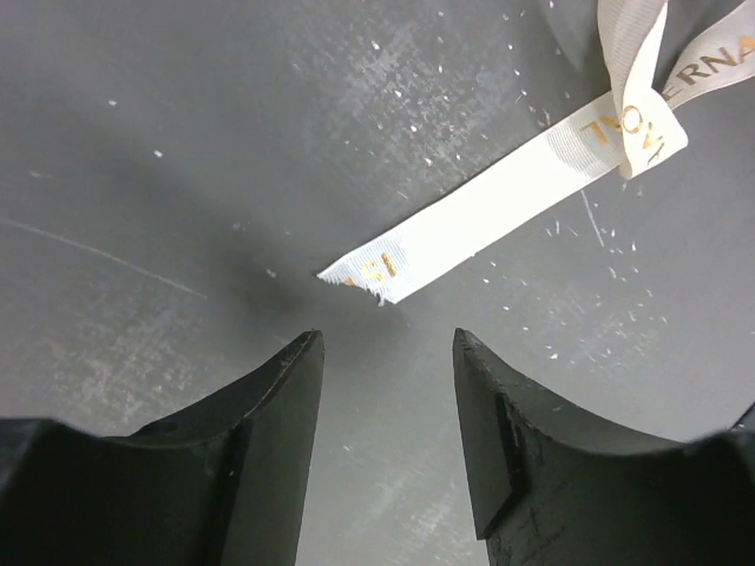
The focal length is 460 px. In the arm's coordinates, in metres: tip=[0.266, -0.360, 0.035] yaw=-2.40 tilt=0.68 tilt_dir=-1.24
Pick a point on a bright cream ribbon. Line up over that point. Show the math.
Bright cream ribbon: at (572, 153)
Going straight down, the gripper lands at: (371, 324)
Gap right in the image ≈ 0.077 m
Gap up in the image ≈ 0.059 m
Image right, in the arm's axes = (cos(yaw), sin(yaw)) = (cos(-2.40), sin(-2.40)) = (-0.737, -0.675)
Image up, in the arm's axes = (-sin(yaw), cos(yaw)) = (0.675, -0.737)
Move = gap right · image right + gap up · image up = 0.077 · (-0.737, -0.675) + 0.059 · (0.675, -0.737) = (-0.017, -0.095) m
New position = tip + move = (0.266, -0.360) + (-0.017, -0.095) = (0.249, -0.455) m
Length of the move = √((-0.017)² + (-0.095)²) = 0.097 m
Lined up before moving (within 0.02 m)? 0.097 ≥ 0.02, so no
